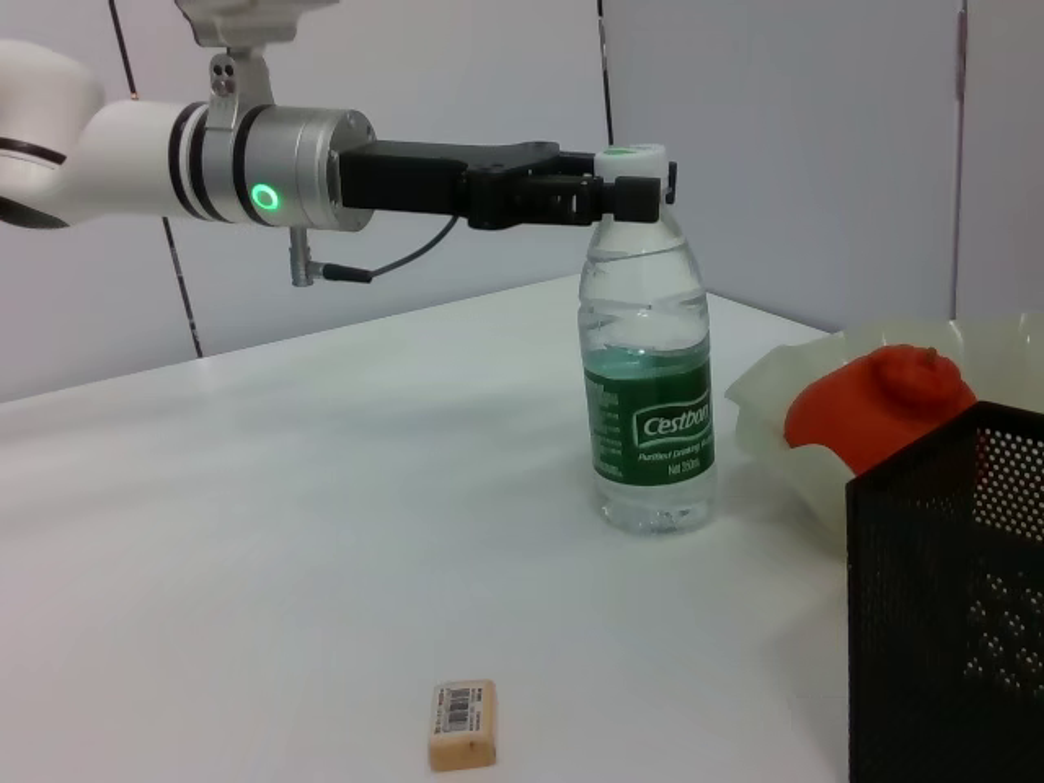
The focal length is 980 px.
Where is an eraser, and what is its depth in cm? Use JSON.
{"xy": [460, 721], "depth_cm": 34.4}
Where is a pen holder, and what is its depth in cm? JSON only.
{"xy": [946, 604], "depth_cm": 25.5}
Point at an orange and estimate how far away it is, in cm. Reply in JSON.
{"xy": [881, 398], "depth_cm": 44.6}
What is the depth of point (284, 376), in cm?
77.5
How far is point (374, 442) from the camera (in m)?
0.626
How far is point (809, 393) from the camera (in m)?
0.463
